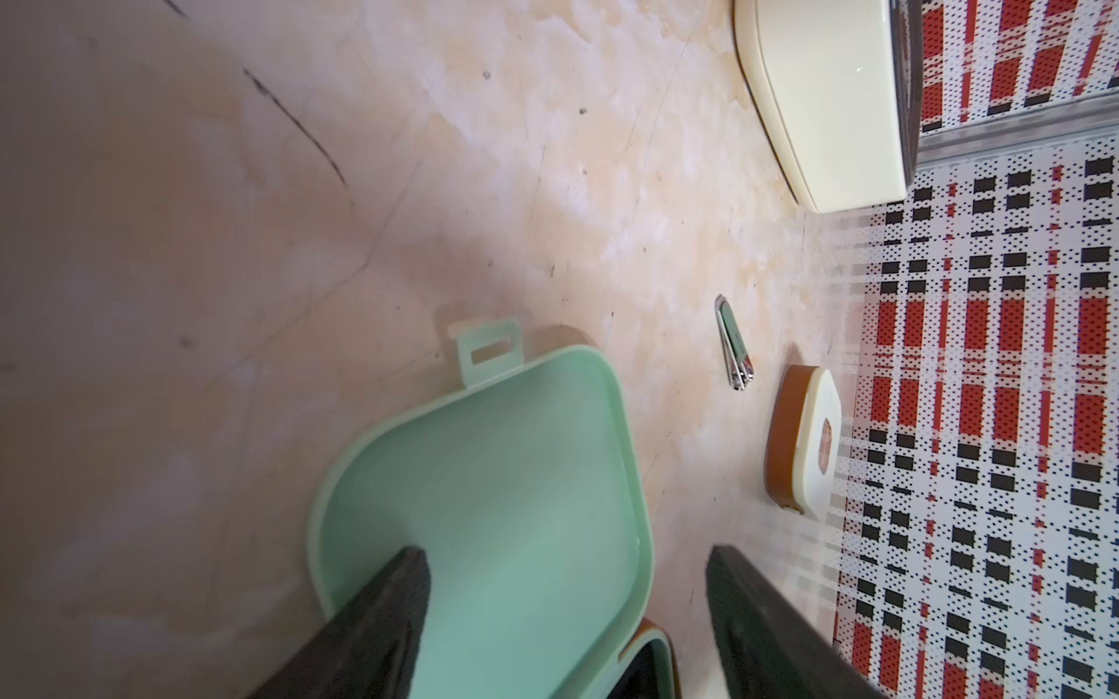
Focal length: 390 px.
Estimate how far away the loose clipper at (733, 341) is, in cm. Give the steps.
Physical size ≈ 5.8 cm
Edges: (725, 297), (743, 388)
Size in pixels = sqrt((743 - 725)^2 + (388 - 297)^2) = 93 px
Distance = focal length * physical size / size in pixels = 390 * 5.8 / 93 = 24.3 cm
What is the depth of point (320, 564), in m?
0.09
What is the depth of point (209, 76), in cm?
7.0
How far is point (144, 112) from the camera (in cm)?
6.4
